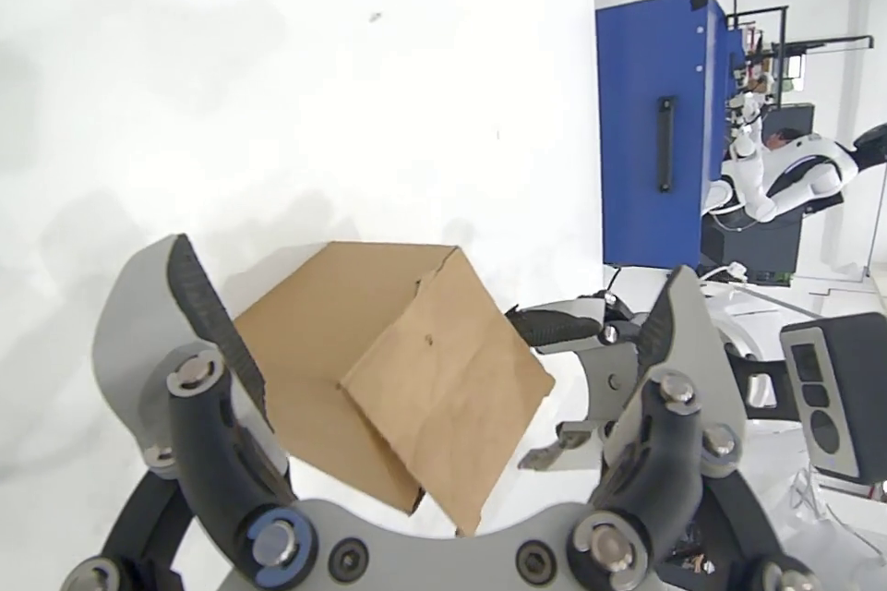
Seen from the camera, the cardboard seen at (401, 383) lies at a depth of 15 centimetres.
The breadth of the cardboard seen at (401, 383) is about 13 centimetres.
